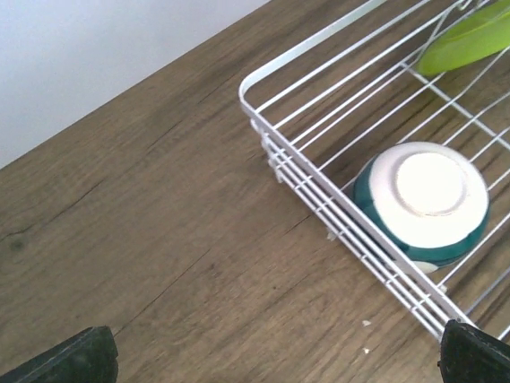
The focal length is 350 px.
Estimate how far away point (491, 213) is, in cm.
34.4
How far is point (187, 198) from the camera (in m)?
0.354
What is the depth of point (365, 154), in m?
0.371
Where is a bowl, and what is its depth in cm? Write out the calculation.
Position in the image: (420, 190)
Edges: (382, 153), (475, 245)
Span in the image = √((475 - 382)² + (245 - 153)²) = 131 px
True span ≈ 10.2 cm
Distance = focal length · true span / span in the image = 350 · 10.2 / 131 = 27.3 cm
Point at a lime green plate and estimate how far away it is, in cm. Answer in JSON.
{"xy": [500, 24], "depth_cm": 29.8}
